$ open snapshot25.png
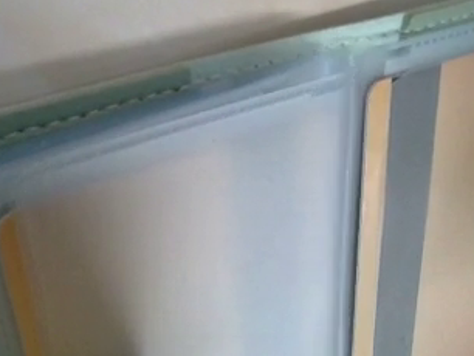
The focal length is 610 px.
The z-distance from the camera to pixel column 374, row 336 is 0.137 meters.
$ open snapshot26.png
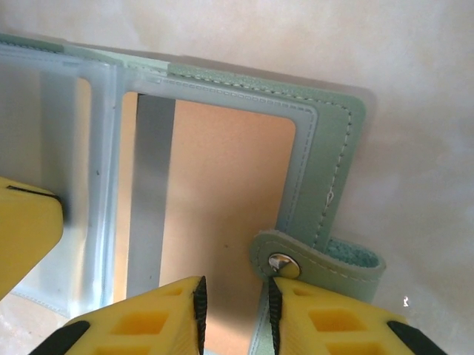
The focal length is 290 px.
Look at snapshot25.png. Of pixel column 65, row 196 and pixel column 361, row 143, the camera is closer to pixel column 65, row 196.
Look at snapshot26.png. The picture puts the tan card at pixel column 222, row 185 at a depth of 0.091 meters.
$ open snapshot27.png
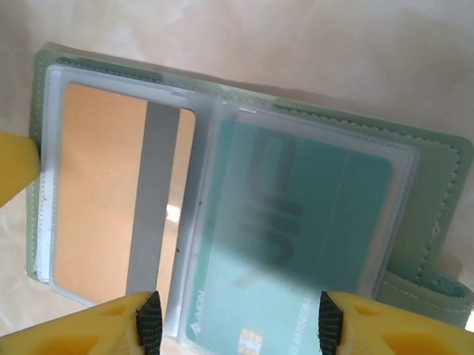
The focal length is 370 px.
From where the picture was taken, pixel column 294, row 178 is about 0.117 meters away.
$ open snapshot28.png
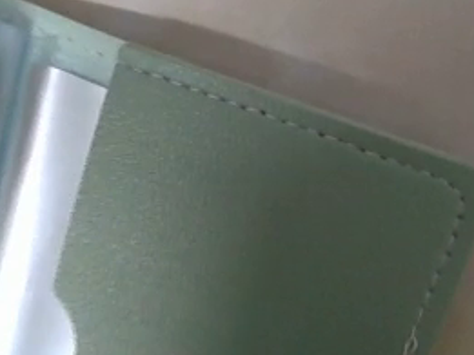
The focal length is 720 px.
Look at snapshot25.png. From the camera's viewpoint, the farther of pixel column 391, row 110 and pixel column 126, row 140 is pixel column 391, row 110.
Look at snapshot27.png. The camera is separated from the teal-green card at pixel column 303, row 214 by 0.117 meters.
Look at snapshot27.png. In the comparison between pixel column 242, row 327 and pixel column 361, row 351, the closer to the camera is pixel column 361, row 351.
